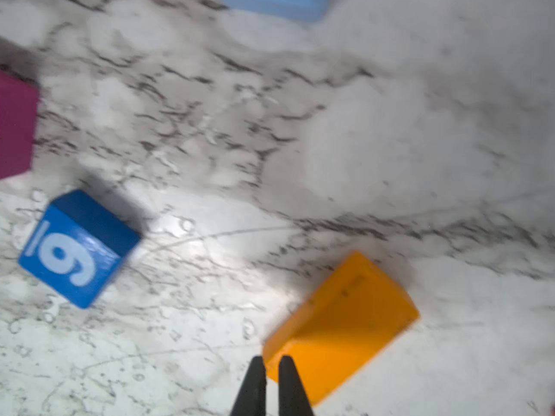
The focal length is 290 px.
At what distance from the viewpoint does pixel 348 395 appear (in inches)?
5.22

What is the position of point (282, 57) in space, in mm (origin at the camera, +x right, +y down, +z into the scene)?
(2, -44, 91)

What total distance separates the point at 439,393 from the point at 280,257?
94mm

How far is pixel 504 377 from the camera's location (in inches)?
4.88

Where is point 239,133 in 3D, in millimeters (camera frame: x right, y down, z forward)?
(-13, -24, 99)

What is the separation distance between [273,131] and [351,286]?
5.6cm

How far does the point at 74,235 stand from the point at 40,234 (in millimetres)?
13

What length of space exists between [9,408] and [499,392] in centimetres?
24.1

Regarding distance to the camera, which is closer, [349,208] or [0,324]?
[349,208]

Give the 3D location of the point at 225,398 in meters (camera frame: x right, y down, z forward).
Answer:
(-0.025, 0.086, 0.138)

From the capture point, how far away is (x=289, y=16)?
3.31 inches

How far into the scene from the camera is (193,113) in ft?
0.32

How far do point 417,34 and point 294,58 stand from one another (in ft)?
0.12

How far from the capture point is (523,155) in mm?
95

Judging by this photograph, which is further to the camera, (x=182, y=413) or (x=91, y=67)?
(x=182, y=413)

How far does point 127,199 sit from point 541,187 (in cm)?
14.6

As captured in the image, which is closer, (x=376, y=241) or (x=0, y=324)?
(x=376, y=241)

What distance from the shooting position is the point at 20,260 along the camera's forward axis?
0.10 metres

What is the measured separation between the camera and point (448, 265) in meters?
0.11

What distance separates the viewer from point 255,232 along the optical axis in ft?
0.36

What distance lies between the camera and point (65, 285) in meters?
0.11
